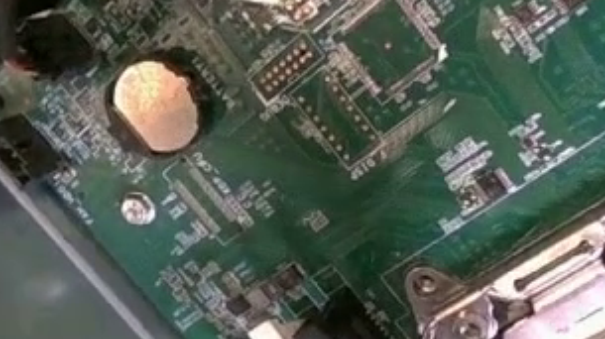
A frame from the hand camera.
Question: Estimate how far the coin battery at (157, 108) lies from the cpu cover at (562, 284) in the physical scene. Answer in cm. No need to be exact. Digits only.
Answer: 9

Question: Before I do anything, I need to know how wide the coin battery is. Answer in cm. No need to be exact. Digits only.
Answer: 2

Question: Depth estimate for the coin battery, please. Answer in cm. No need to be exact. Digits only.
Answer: 17

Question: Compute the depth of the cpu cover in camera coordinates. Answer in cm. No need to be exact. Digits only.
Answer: 16

